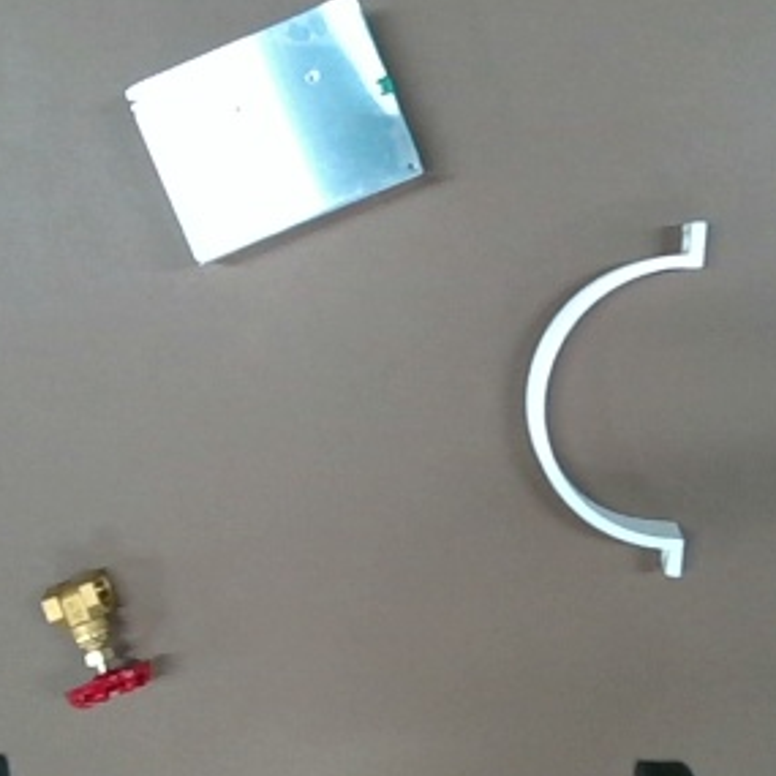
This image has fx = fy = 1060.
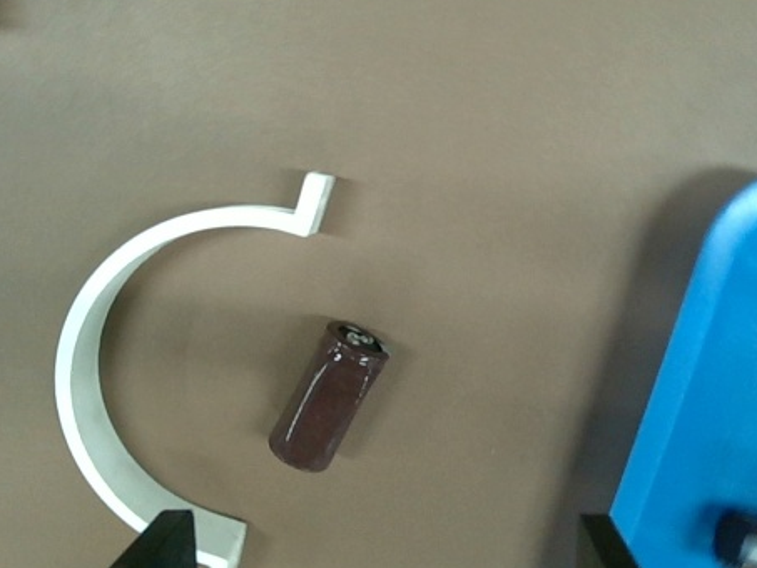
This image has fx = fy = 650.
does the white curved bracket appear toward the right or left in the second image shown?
left
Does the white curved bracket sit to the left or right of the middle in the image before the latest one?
right
